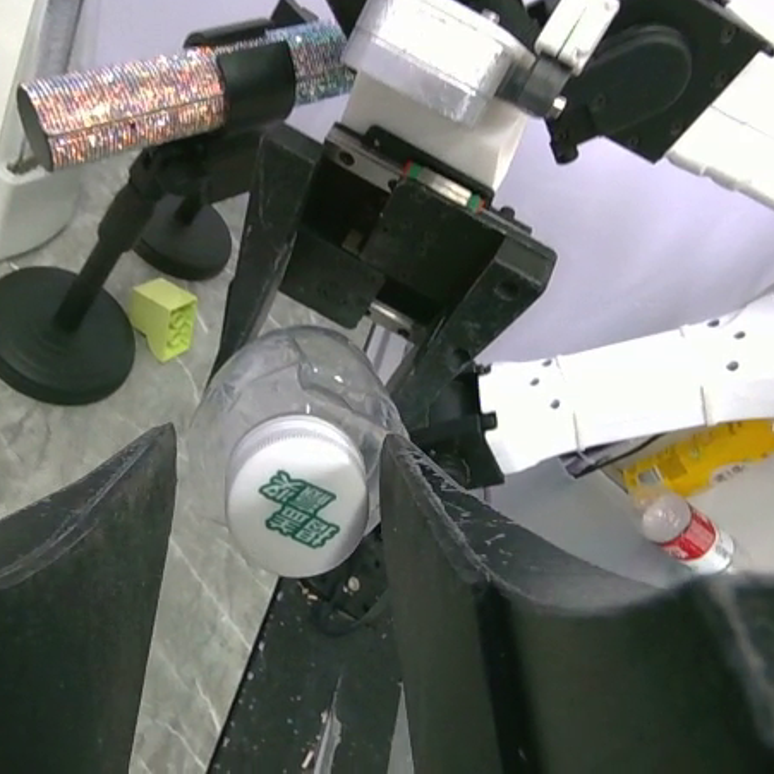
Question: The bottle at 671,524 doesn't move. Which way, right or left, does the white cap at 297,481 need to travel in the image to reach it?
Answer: right

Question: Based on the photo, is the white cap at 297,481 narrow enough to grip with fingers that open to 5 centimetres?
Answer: yes

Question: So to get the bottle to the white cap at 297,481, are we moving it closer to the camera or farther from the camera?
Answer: closer

